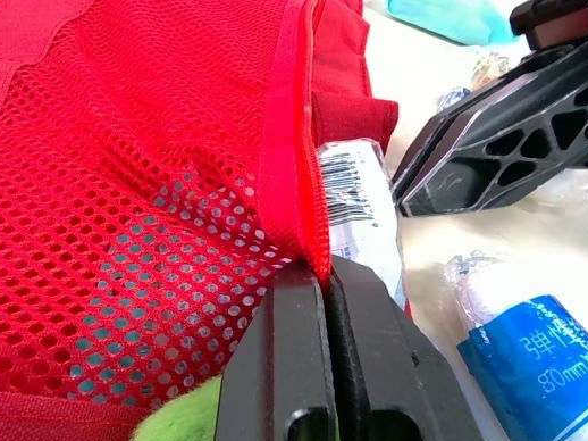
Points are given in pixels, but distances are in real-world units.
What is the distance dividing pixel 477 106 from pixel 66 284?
4.54 inches

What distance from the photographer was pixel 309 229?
9.1cm

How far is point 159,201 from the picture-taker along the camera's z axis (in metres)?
0.120

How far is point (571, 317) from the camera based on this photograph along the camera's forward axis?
13.2 centimetres

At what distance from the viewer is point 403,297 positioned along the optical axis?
11.0 cm

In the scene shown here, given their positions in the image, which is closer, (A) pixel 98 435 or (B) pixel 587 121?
(A) pixel 98 435

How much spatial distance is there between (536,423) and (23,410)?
126 millimetres

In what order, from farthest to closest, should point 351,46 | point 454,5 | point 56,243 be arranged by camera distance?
point 454,5 > point 351,46 > point 56,243

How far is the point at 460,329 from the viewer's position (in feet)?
0.493

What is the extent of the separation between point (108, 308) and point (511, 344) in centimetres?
11.0

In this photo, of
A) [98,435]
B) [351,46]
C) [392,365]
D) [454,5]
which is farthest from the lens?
[454,5]

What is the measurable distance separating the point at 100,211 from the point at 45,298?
0.027m

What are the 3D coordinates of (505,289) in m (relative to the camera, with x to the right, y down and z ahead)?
(0.066, 0.021, 0.141)

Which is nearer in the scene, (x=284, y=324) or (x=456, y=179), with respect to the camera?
(x=284, y=324)

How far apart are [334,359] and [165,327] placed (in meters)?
0.046

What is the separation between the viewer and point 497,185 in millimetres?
126

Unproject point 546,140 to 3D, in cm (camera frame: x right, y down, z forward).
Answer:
(6.9, -2.2, 12.4)

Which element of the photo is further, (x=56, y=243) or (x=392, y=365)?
(x=56, y=243)

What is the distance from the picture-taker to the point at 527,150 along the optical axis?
0.412 ft

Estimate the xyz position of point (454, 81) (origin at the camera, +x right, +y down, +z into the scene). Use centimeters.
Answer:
(8.8, -7.7, 25.1)

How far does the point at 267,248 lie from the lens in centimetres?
11.1

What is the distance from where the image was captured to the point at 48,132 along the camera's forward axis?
0.132m

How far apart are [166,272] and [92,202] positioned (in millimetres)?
30
